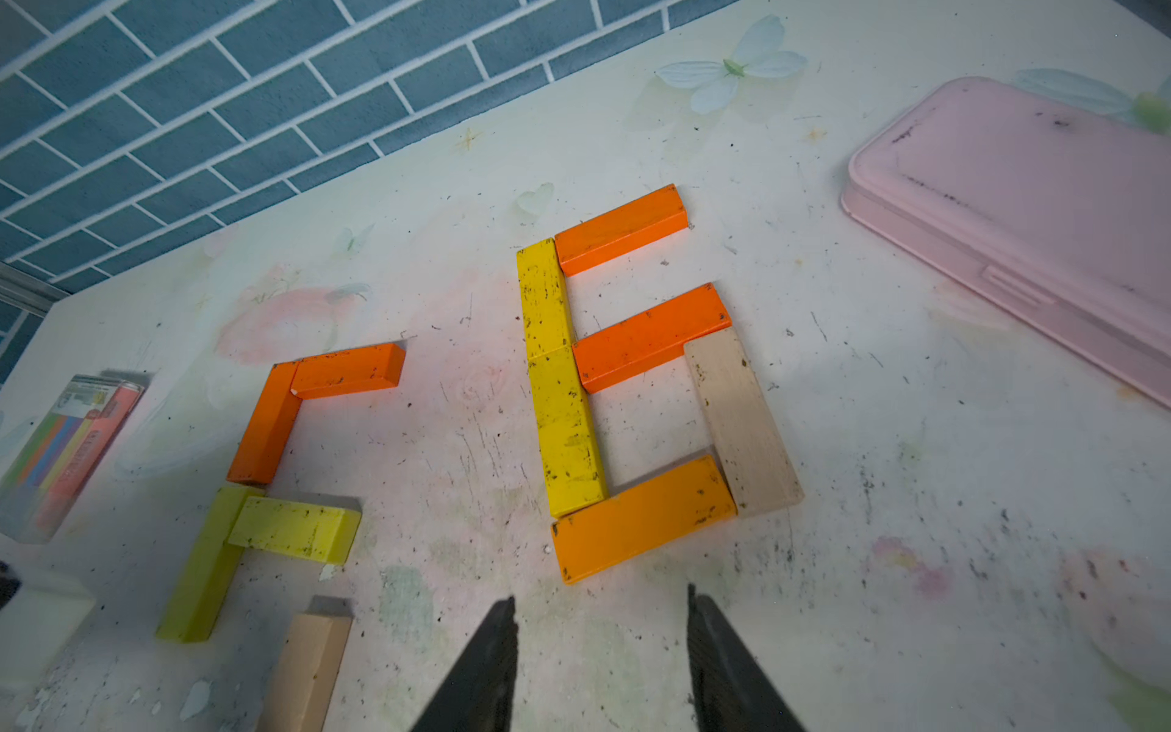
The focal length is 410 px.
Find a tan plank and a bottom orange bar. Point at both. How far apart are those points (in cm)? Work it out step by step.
Tan plank: pixel (754, 459), depth ≈ 19.2 cm
Bottom orange bar: pixel (668, 507), depth ≈ 19.5 cm
Offset across the image ≈ 4.5 cm
Depth offset = 19.5 - 19.2 = 0.3 cm
Total distance = sqrt(offset across the image^2 + depth offset^2) = sqrt(4.5^2 + 0.3^2) = 4.5 cm
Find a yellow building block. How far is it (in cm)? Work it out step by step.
Position in the image: (575, 476)
Opposite edges: (551, 351), (580, 508)
Size in pixels = sqrt((580 - 551)^2 + (508 - 351)^2) = 160 px
Real size ≈ 9.0 cm
Distance from the camera = focal length * real size / size in pixels = 410 * 9.0 / 160 = 23.1 cm
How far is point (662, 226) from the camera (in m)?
0.277
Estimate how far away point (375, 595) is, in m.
0.239
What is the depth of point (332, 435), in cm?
30.3
